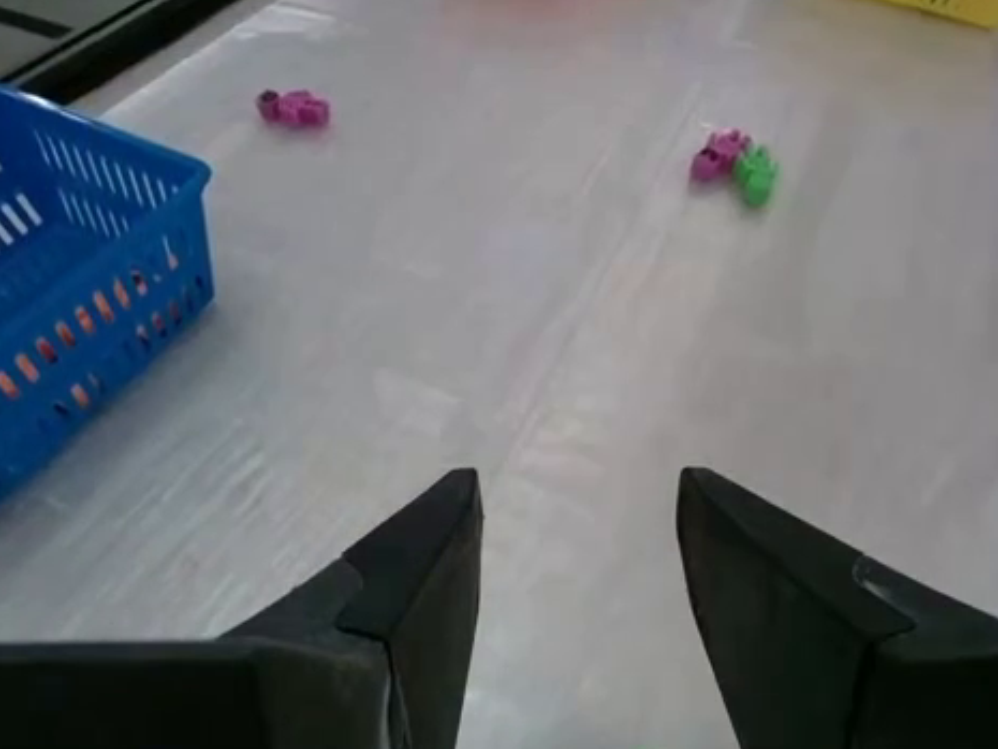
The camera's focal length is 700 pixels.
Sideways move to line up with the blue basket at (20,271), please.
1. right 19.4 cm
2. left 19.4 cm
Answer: 2.
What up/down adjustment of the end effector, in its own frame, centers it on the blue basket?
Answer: up 0.7 cm
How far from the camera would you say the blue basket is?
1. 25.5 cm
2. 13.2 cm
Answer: 1.
